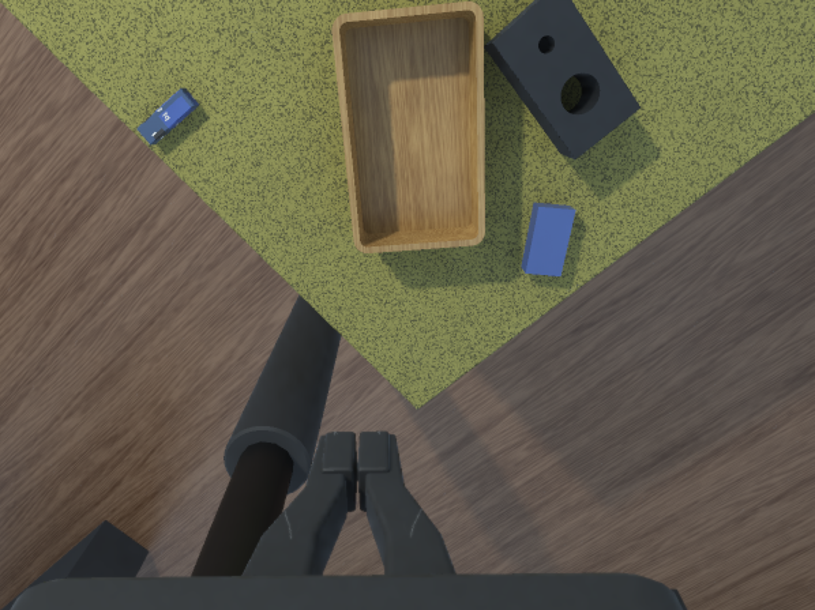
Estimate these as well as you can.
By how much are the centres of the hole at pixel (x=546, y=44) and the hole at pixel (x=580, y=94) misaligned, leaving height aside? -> about 4 centimeters
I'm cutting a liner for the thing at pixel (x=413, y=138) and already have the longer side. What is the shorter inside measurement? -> about 9 centimeters
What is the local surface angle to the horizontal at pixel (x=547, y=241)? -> about 0°
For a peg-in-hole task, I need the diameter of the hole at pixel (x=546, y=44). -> about 1 centimeter
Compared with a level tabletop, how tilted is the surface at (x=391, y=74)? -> about 0°
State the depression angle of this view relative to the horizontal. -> about 69°
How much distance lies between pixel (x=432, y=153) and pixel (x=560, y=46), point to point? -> about 12 centimeters
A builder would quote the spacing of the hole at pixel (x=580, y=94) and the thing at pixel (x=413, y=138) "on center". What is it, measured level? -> about 12 centimeters
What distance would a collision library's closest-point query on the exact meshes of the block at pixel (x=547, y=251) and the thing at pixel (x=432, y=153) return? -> about 5 centimeters
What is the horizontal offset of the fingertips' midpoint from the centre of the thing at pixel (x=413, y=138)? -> about 7 centimeters
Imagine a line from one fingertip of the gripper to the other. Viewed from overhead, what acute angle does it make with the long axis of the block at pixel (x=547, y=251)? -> about 84°
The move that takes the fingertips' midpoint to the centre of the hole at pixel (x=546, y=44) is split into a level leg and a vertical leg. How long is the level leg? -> about 17 centimeters
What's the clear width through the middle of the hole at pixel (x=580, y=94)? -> about 3 centimeters
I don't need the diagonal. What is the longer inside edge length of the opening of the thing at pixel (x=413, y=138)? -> about 16 centimeters
